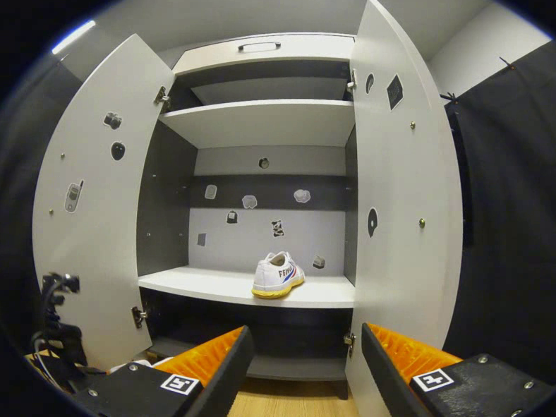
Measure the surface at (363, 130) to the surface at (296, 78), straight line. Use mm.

363 mm.

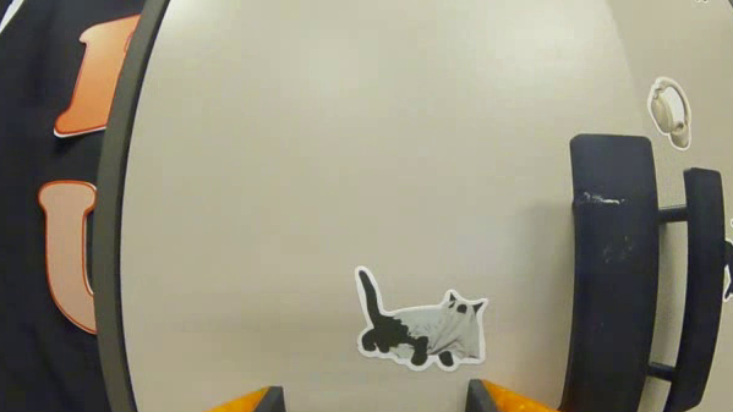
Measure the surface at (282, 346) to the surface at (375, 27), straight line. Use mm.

176 mm.

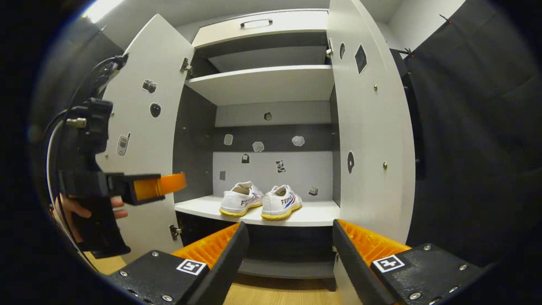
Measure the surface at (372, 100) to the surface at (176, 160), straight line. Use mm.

556 mm.

